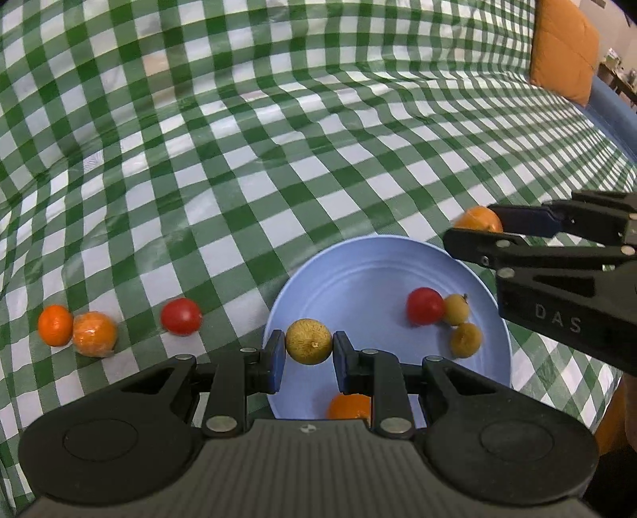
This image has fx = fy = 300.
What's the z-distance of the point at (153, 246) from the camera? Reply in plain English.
The distance from the camera to the point at (153, 246) is 25.4 cm.

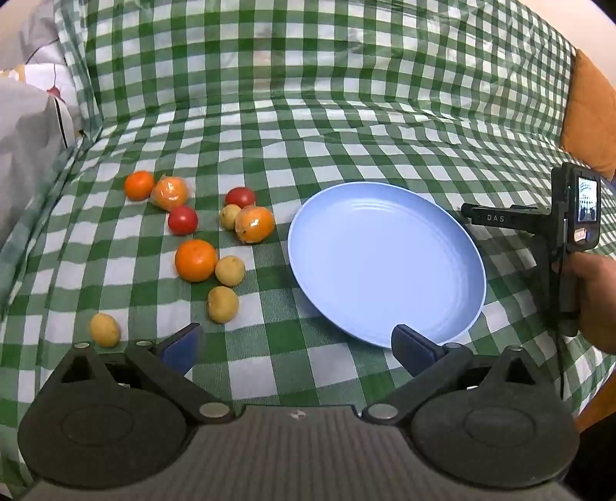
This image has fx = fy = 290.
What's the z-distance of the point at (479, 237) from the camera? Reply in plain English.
The distance from the camera to the point at (479, 237) is 32.1 cm.

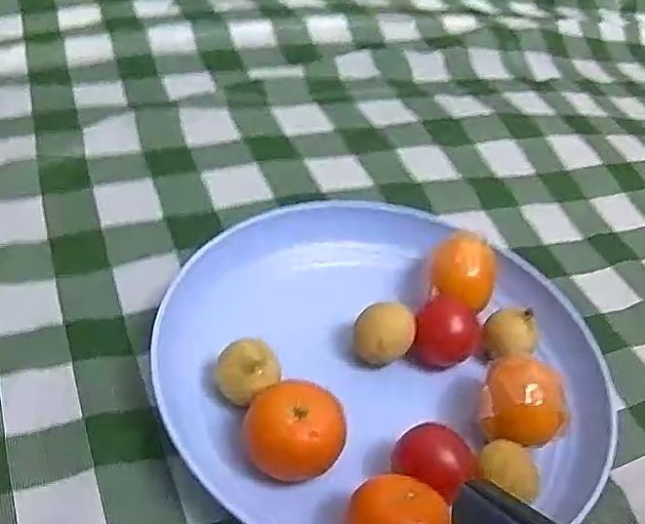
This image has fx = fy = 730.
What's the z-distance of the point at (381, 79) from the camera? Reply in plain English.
The distance from the camera to the point at (381, 79) is 51.7 cm.

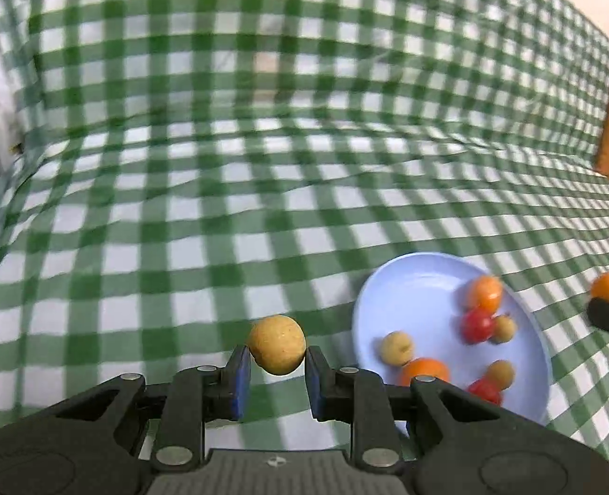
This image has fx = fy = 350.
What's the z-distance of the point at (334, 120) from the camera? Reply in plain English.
The distance from the camera to the point at (334, 120) is 53.3 cm.

